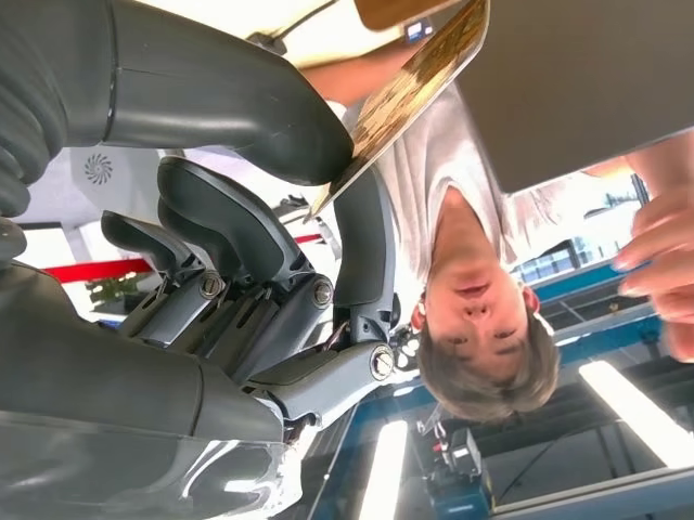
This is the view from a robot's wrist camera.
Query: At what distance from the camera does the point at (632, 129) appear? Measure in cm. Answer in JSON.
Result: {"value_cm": 30.6}
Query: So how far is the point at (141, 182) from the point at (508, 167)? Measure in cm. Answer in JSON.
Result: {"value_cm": 136.3}
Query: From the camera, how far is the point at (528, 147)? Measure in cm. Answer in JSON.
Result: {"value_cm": 32.1}
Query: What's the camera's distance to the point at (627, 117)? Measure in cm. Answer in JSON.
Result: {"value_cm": 30.8}
